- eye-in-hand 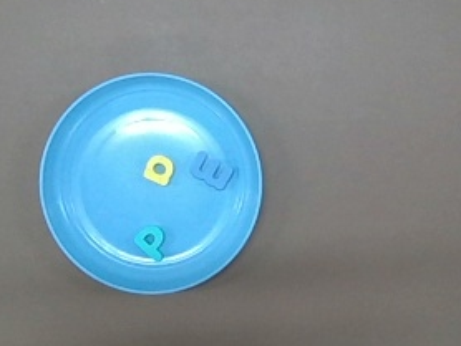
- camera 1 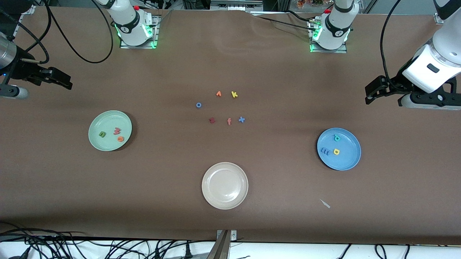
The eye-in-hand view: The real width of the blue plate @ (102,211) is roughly 7.8in.
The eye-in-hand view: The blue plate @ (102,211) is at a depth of 23.1in.
